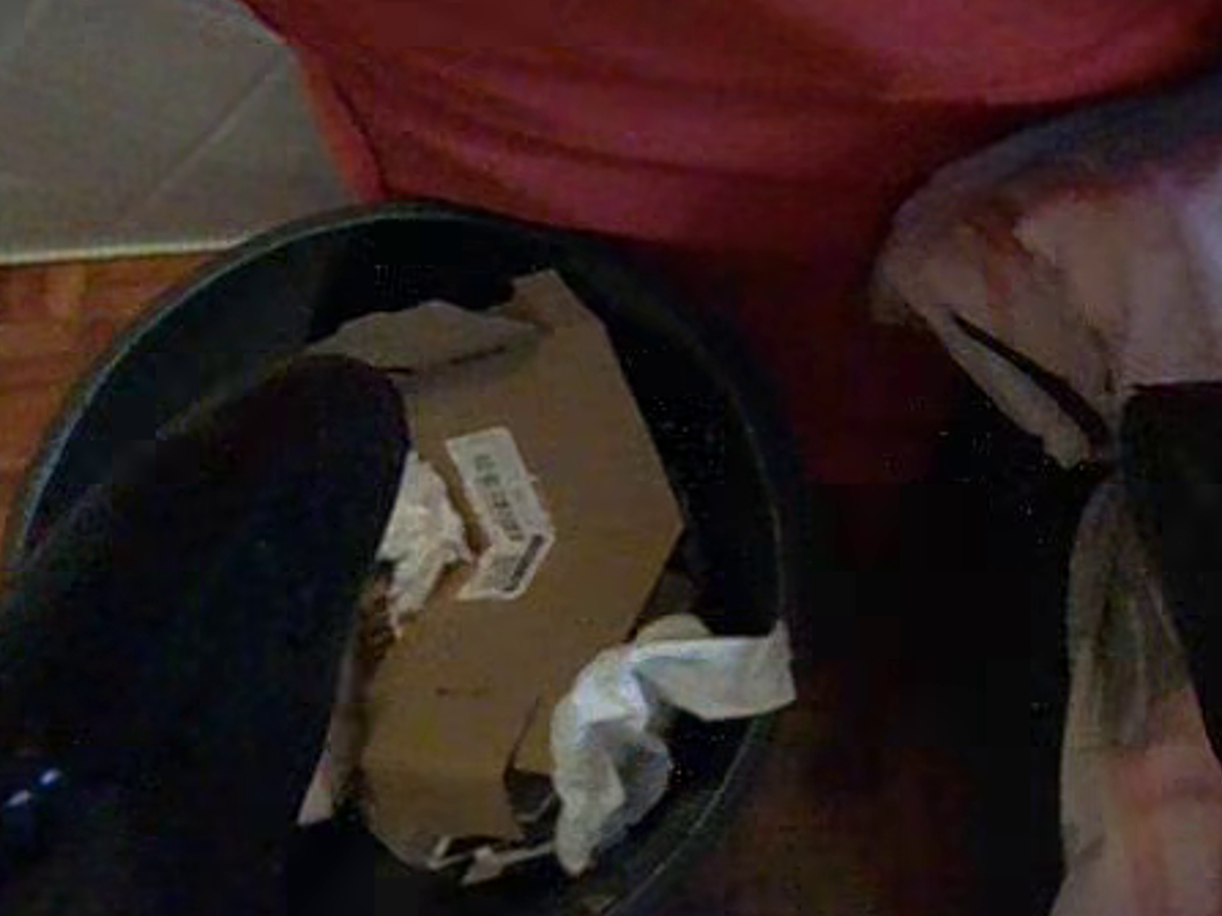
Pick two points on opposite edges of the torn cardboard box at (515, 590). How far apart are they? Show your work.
True size ≈ 17.4 cm
Opposite edges: (486, 313), (534, 769)
Apparent size = √((534 − 486)² + (769 − 313)²) = 459 px
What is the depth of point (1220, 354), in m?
0.289
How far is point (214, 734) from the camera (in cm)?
6.5
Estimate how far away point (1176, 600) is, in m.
0.094
